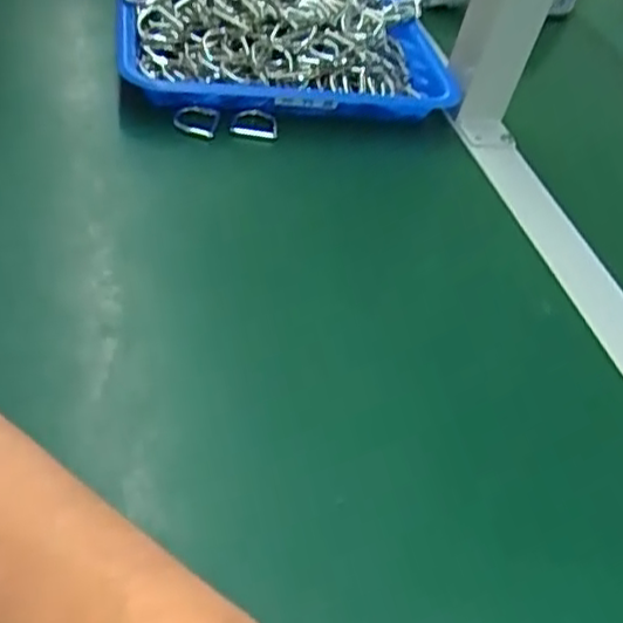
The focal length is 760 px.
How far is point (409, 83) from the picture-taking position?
1.954 ft

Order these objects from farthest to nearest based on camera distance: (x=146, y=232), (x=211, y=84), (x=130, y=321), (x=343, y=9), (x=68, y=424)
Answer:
(x=343, y=9) → (x=211, y=84) → (x=146, y=232) → (x=130, y=321) → (x=68, y=424)

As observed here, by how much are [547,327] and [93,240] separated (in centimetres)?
26.7

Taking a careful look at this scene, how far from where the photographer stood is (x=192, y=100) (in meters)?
0.510

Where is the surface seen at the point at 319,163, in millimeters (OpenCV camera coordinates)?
(5, -99, 506)

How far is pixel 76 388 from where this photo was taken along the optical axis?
0.361 meters

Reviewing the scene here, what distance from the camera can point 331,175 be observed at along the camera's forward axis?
0.499 metres

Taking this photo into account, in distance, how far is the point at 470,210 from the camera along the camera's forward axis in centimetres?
50.1

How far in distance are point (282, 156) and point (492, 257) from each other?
0.153m

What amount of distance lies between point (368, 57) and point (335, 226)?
170mm

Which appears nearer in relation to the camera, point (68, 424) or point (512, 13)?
point (68, 424)

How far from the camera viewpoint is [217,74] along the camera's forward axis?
52.7 cm

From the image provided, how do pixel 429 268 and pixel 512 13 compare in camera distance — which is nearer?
pixel 429 268

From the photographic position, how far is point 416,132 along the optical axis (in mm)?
557

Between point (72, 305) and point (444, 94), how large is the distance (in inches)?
12.51

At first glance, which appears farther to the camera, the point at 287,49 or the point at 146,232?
the point at 287,49

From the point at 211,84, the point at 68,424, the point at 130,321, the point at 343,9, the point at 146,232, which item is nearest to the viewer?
the point at 68,424

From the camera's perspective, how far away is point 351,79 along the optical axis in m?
0.556

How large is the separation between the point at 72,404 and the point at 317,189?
0.216 m

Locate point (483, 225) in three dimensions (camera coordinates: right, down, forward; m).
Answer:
(0.110, -0.055, 0.494)

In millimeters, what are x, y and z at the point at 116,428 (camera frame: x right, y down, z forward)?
(-89, 53, 342)

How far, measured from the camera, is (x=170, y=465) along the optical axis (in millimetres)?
348
